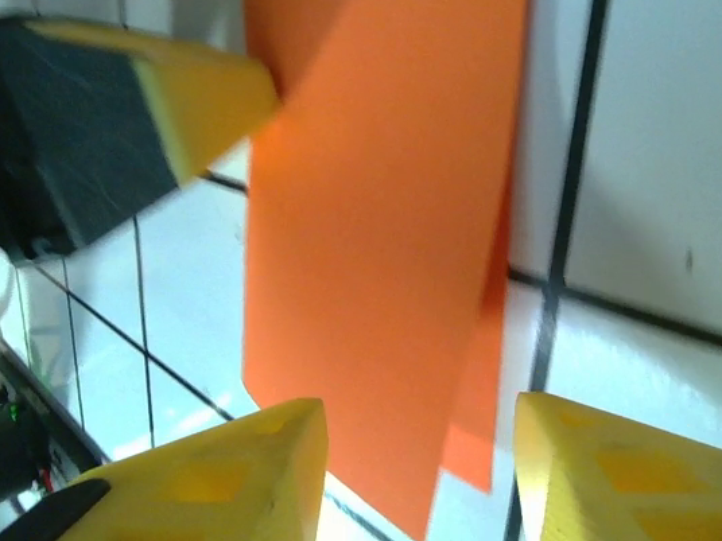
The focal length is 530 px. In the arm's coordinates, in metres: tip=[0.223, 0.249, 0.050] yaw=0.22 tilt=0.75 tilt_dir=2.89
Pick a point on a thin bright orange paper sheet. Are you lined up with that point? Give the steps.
Thin bright orange paper sheet: pixel (387, 6)
Going straight down, the gripper lands at: (527, 353)
Error right in the picture: about -0.035 m
Error up in the picture: about 0.083 m
Picture right, in the arm's axes = (cos(yaw), sin(yaw)) = (cos(0.22), sin(0.22)) = (0.976, 0.218)
Picture up, in the arm's axes = (-sin(yaw), cos(yaw)) = (-0.218, 0.976)
Move = error right * picture right + error up * picture up = -0.035 * (0.976, 0.218) + 0.083 * (-0.218, 0.976) = (-0.052, 0.073) m
New position = tip + move = (0.223, 0.249) + (-0.052, 0.073) = (0.171, 0.322) m
Length of the move = sqrt((-0.052)^2 + 0.073^2) = 0.090 m
Lined up (within 0.02 m)? 0.090 >= 0.02, so no
